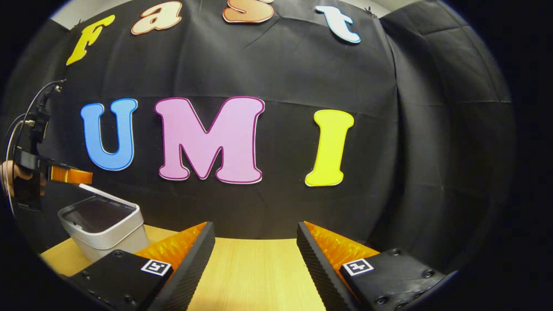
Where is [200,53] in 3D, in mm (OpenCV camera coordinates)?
(-237, -385, 447)

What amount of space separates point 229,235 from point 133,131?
573 millimetres

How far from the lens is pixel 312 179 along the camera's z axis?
0.601 metres

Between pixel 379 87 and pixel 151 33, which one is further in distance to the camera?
pixel 379 87

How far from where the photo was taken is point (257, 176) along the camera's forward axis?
0.555 metres

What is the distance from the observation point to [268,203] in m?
0.589

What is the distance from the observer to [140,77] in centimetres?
41.4

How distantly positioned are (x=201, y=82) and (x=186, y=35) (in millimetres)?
243

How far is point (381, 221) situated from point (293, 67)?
2.920 ft

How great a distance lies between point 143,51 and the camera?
38.1cm

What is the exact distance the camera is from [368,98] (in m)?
0.590

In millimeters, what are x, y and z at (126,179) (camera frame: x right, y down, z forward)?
(-562, 115, 476)

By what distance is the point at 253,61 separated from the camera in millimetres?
486

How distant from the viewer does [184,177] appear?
513 mm

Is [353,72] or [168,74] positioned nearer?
[168,74]

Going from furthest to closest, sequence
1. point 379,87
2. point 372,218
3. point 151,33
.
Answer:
point 372,218 > point 379,87 > point 151,33

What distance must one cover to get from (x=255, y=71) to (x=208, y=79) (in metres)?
0.151
